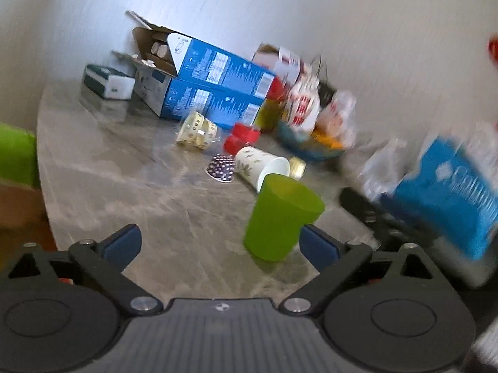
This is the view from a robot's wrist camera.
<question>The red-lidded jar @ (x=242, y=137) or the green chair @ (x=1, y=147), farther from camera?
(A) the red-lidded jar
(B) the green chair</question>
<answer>(A)</answer>
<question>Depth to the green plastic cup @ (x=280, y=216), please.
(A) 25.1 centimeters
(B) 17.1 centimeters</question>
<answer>(A)</answer>
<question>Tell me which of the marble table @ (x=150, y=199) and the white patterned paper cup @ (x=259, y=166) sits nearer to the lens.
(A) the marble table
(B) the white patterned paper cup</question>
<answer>(A)</answer>
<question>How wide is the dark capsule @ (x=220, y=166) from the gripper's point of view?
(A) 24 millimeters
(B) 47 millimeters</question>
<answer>(B)</answer>
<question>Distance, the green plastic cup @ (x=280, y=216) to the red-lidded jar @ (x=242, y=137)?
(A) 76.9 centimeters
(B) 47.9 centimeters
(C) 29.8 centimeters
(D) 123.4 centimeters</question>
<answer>(C)</answer>
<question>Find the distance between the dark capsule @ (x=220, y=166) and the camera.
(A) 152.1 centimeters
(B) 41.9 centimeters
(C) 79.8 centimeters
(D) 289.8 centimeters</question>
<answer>(B)</answer>
